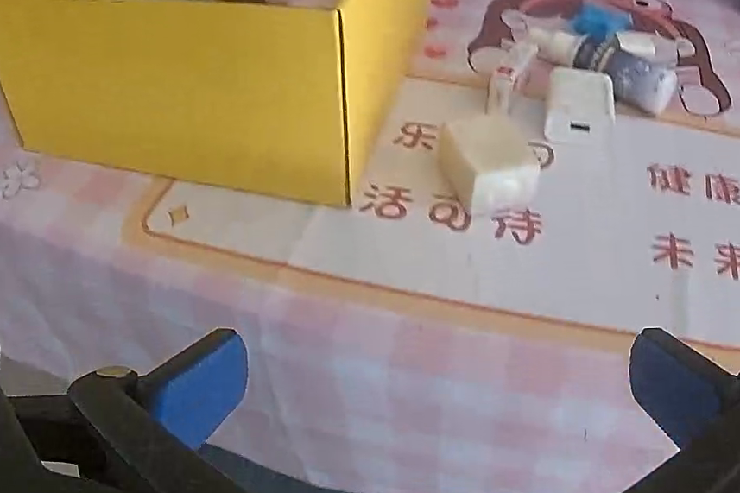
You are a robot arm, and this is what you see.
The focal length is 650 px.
Input: Which horizontal direction in the frame leads the small tube at (629, 69) to the cream block at (487, 161)?
Output: left
Input: Would the cream block at (487, 161) turn out too wide for fingers spreading to 3 inches?
Output: No.
Input: The cream block at (487, 161) stays put; if you carried the yellow cardboard box at (181, 92) there, would you move it right or left across the image?
Output: right
Input: For a robot that picked up the white charger at (578, 108), which way would it carry it to reach the yellow cardboard box at (181, 92), left or right in the frame?
Output: left
Input: Compared to the cream block at (487, 161), is the small tube at (629, 69) down or up on screen?
Output: up
